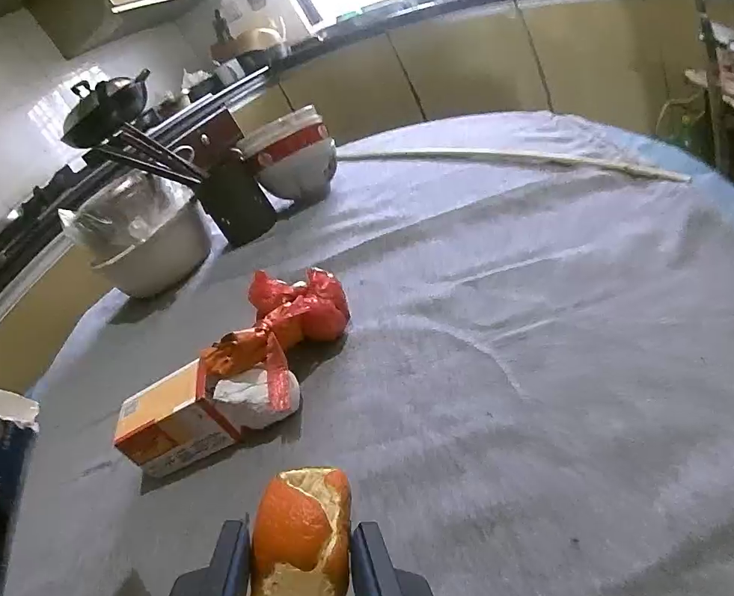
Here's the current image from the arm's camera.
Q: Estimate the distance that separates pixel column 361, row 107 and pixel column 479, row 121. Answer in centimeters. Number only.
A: 98.2
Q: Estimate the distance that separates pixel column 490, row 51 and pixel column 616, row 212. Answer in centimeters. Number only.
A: 120.2
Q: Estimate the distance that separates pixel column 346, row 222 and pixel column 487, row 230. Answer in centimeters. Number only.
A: 17.0
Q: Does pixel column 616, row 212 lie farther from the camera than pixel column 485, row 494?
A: Yep
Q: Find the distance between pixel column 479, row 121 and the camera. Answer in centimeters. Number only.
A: 63.3
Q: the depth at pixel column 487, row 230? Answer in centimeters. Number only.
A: 38.3
